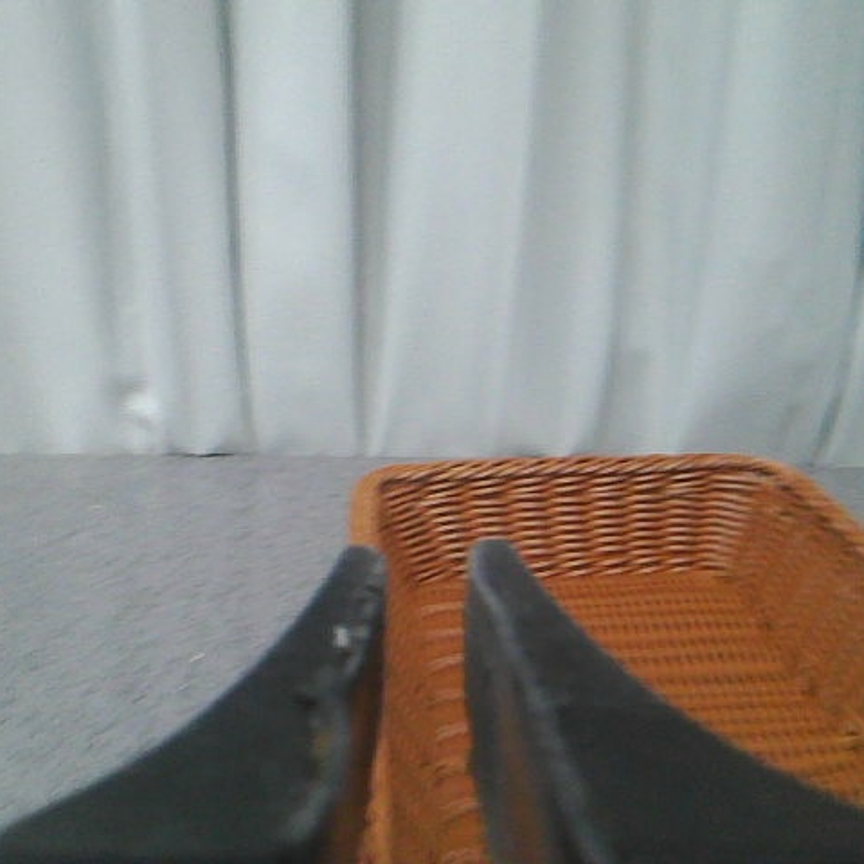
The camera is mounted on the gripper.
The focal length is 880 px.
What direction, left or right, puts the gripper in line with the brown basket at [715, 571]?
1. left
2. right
2
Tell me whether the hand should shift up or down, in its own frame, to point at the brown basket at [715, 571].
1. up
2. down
2
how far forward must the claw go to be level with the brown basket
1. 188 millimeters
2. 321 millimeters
2
